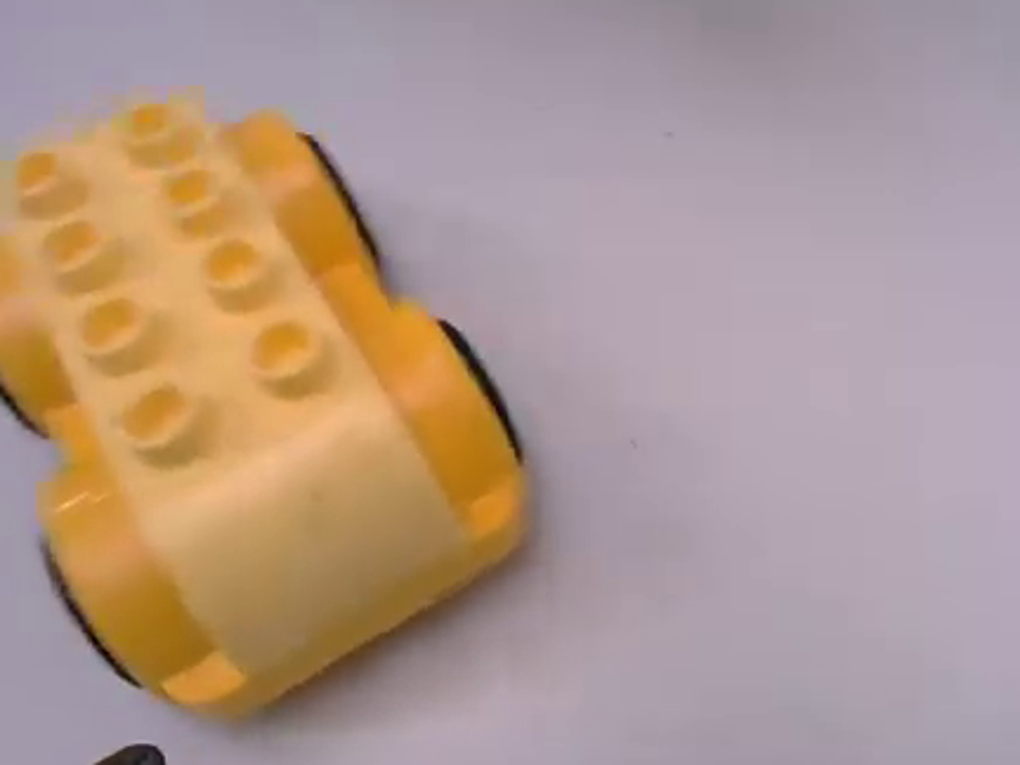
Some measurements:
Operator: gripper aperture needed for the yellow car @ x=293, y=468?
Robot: ~5.3 cm.
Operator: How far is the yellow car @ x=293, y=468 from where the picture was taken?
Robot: ~11.2 cm.
